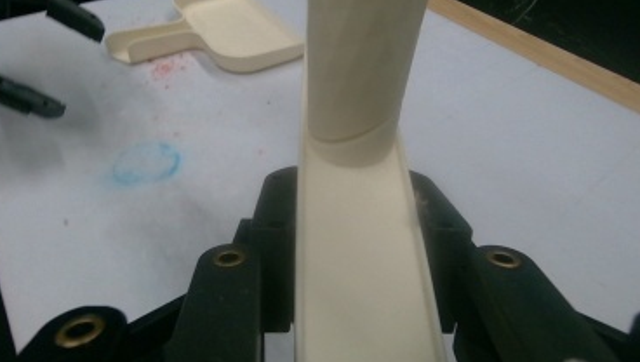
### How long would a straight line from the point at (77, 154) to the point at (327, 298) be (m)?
0.29 m

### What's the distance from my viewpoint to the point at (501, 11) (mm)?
1688 mm

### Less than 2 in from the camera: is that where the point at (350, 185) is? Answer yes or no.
no

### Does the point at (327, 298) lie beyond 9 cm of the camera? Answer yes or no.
no

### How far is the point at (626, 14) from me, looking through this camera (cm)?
148 cm

